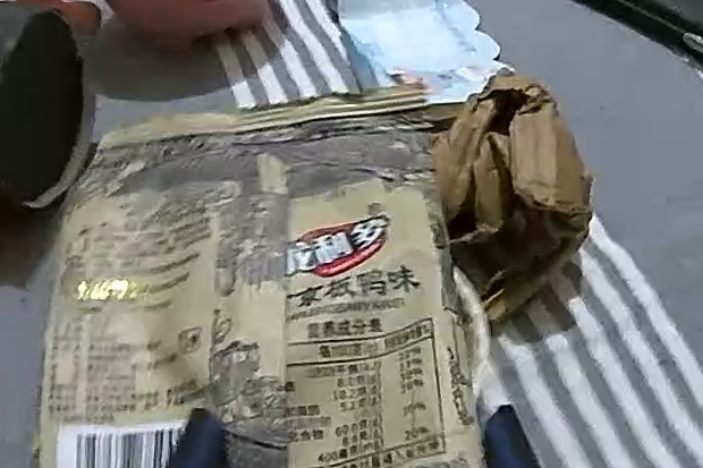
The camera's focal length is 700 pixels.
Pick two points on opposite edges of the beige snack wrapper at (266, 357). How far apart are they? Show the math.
Actual span ≈ 9.4 cm
Opposite edges: (42, 372), (487, 343)
Apparent span = √((487 − 42)² + (372 − 343)²) = 446 px
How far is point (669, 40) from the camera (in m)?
0.26
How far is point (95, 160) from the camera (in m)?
0.18
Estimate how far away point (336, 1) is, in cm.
25.5
